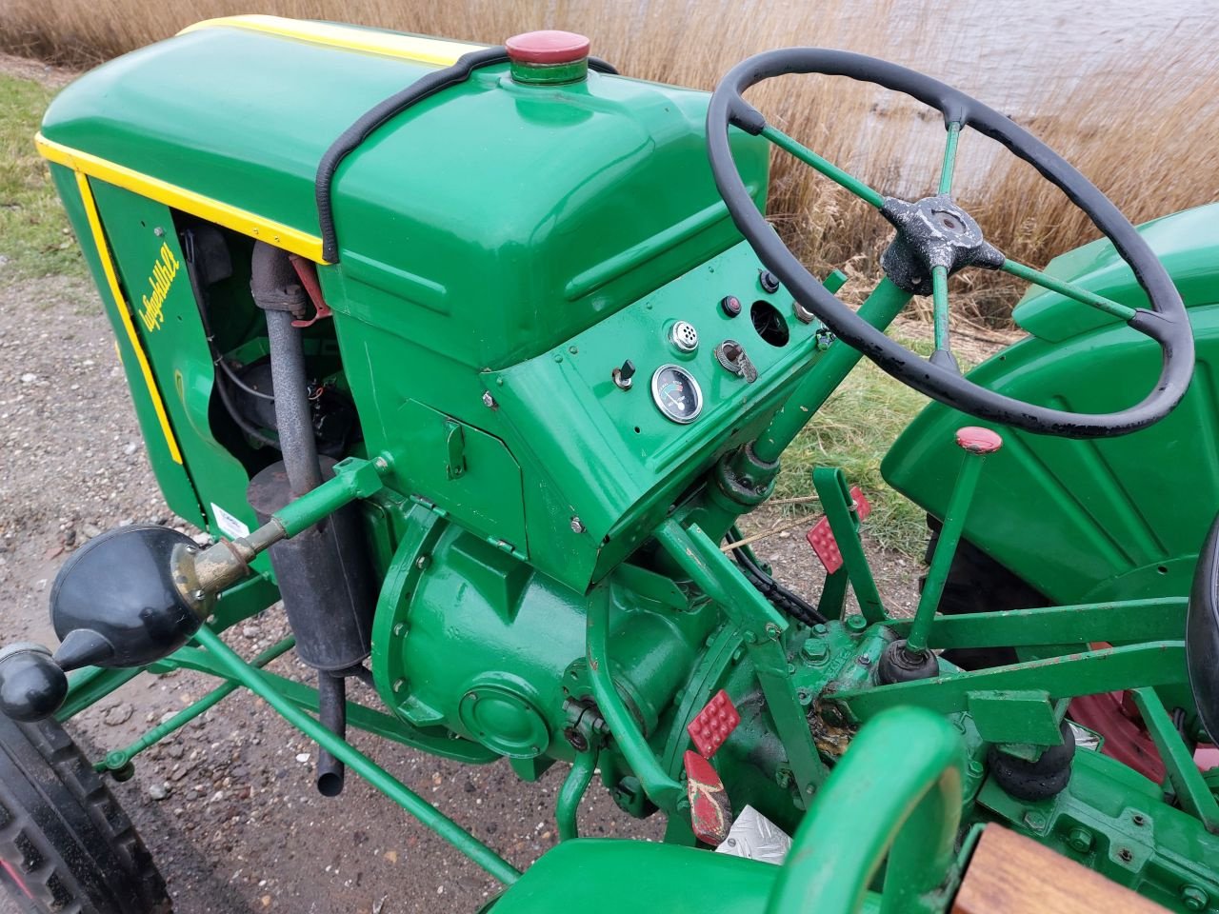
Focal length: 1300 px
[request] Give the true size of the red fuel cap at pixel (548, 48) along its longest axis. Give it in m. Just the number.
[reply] 0.10
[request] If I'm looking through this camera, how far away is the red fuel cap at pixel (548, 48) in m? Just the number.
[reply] 1.48
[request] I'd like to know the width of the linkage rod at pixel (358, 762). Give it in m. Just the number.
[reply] 0.02
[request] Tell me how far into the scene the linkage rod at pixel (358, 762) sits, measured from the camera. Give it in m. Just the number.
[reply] 1.67
